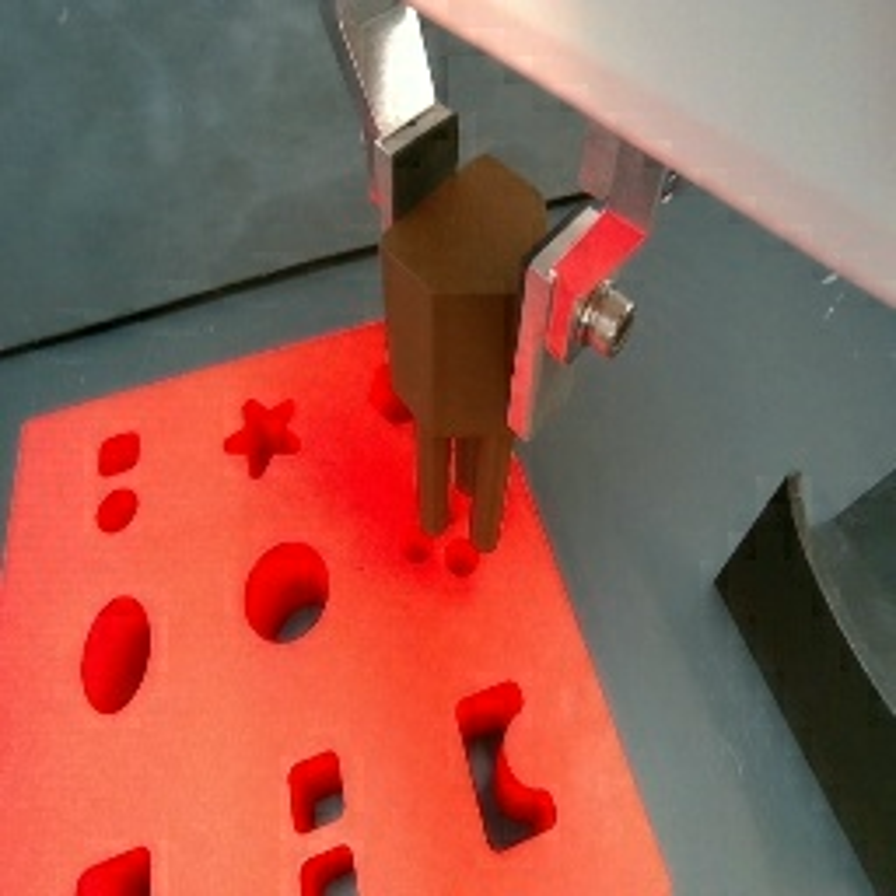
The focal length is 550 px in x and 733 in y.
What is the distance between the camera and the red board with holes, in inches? 8.6
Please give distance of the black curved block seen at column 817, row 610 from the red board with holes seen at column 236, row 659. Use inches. 9.4
